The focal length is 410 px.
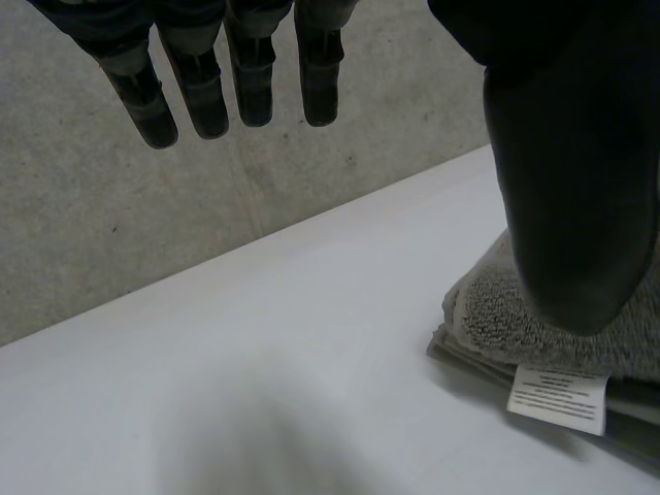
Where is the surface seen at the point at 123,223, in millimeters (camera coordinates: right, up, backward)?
(-314, 42, -608)

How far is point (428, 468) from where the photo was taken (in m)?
0.218

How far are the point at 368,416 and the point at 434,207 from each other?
0.412m

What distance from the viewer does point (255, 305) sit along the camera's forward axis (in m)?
0.465

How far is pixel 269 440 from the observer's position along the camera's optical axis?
0.871ft

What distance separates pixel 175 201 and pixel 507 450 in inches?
22.56

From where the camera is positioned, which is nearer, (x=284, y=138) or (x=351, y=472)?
(x=351, y=472)

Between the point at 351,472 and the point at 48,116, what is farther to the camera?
the point at 48,116

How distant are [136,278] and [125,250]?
0.160 feet

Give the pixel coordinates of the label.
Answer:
(557, 398)

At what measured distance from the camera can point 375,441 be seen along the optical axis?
24.3 centimetres

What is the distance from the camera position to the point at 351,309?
39.5 centimetres

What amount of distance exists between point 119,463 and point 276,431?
0.386 ft

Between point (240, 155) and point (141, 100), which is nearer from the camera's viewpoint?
point (141, 100)

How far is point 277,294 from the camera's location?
475 millimetres

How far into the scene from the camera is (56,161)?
1.817 ft

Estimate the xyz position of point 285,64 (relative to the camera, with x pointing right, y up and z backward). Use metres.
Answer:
(-0.077, 0.314, -0.678)

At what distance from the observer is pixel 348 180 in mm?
779
